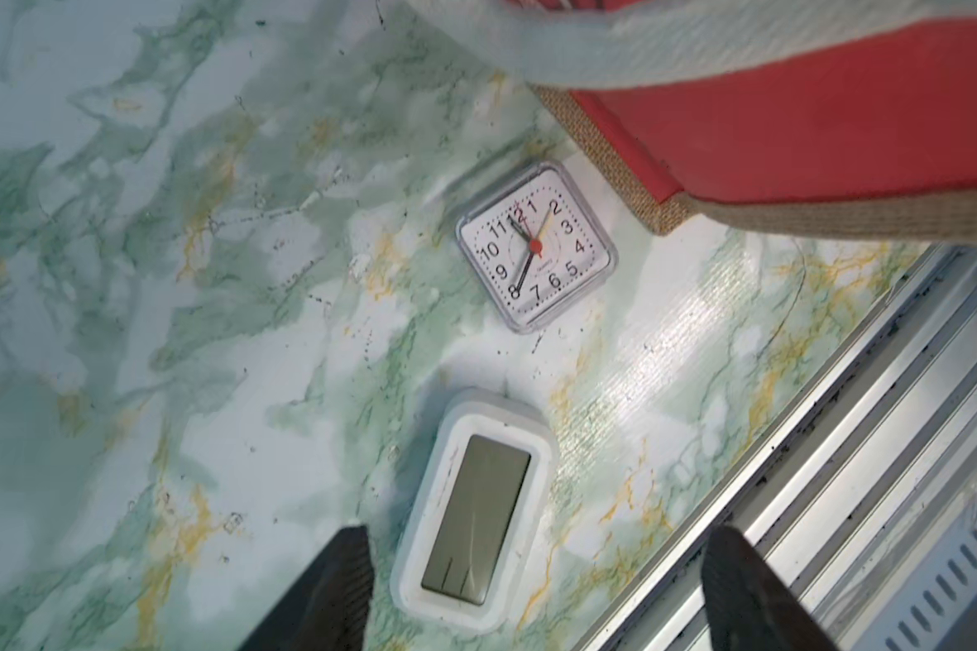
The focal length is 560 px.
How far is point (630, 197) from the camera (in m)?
0.28
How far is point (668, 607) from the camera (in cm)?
28.6
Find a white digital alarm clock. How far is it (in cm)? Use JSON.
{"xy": [492, 464], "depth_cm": 24.0}
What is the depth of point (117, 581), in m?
0.24
